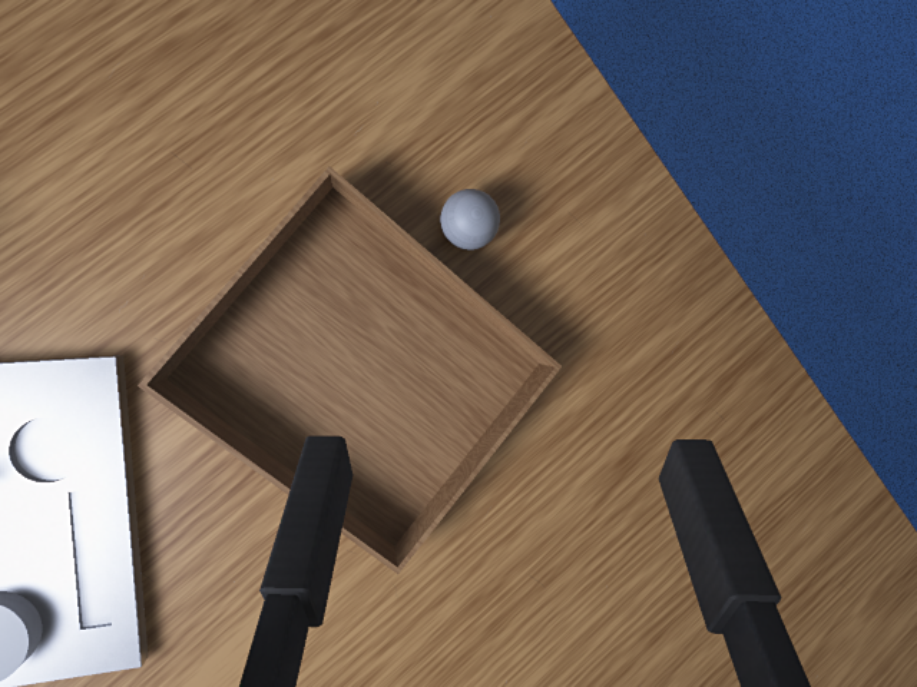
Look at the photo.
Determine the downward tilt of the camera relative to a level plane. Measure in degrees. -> 79°
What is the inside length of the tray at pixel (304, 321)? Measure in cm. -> 18 cm
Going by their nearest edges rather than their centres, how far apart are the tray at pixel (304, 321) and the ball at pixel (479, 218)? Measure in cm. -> 2 cm
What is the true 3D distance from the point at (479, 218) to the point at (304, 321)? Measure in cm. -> 13 cm
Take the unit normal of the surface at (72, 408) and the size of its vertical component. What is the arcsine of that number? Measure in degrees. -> 90°
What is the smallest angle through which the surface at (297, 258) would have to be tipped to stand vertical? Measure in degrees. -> 90°
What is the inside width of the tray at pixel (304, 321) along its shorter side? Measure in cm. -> 16 cm
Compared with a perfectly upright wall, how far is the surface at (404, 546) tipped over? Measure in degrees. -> 2°
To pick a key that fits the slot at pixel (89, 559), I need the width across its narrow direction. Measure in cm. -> 2 cm
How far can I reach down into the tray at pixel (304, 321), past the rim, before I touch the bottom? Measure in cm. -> 3 cm
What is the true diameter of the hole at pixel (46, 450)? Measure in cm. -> 4 cm
